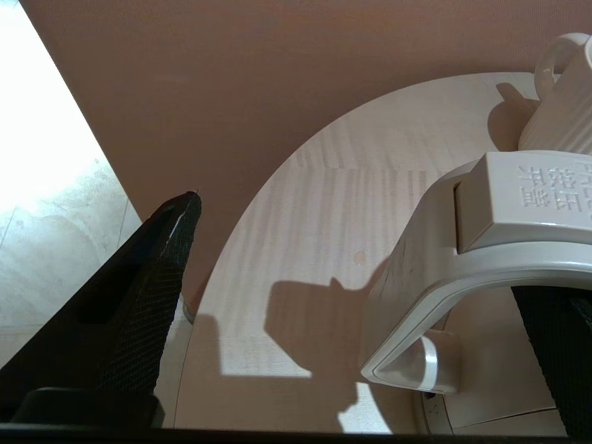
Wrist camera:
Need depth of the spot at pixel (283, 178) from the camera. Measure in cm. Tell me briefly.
32.2cm or so.
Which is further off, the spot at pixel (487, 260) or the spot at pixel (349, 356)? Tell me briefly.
My answer is the spot at pixel (349, 356).
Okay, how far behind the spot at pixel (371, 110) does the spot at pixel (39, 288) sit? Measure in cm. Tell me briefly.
The spot at pixel (39, 288) is 71.7cm farther back.
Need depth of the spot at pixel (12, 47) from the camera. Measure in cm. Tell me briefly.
That's 157.9cm.
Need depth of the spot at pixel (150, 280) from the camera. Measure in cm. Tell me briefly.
Around 8.7cm.
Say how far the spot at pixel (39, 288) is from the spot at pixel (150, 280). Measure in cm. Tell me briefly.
Somewhere around 120.4cm.
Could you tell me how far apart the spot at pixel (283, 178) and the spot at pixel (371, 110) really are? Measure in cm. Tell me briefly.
~11.6cm
